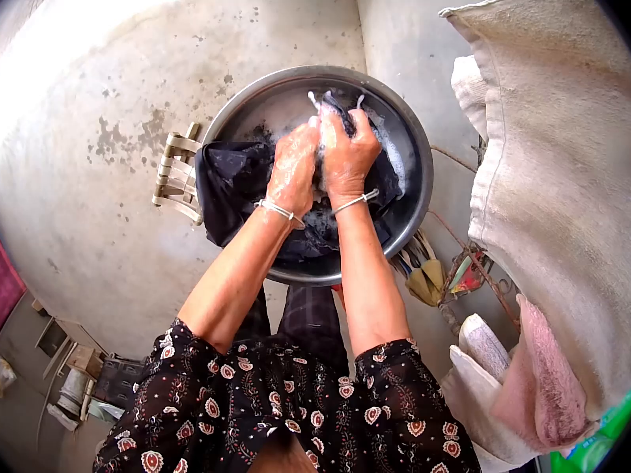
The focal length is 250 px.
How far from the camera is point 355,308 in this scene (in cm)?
29.9

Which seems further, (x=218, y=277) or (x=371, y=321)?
(x=371, y=321)

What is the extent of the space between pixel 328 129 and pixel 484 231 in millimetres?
202

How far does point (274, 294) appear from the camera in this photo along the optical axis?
53.04 inches

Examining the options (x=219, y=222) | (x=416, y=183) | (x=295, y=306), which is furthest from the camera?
(x=295, y=306)

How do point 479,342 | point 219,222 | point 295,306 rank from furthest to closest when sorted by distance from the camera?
point 295,306, point 219,222, point 479,342

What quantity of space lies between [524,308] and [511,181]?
0.344 feet

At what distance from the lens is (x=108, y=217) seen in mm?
983

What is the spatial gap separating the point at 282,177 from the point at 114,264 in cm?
153.4

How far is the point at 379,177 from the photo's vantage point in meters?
0.381

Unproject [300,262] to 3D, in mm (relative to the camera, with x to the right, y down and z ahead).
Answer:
(-28, 49, 456)

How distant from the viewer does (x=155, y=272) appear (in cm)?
125.1

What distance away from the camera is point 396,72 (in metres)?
0.542

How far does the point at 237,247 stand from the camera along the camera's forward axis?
0.253 meters

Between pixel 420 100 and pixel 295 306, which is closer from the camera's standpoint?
pixel 420 100

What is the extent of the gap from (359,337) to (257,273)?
0.502 ft

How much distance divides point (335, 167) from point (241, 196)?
155 millimetres

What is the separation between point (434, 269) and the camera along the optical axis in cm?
40.6

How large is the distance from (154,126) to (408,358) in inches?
44.20

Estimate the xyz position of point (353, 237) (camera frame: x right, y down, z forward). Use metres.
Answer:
(0.045, 0.001, 0.288)

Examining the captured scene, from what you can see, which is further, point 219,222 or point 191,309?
point 219,222

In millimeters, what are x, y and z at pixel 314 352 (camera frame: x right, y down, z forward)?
(0, 242, 469)

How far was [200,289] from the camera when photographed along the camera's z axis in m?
0.246
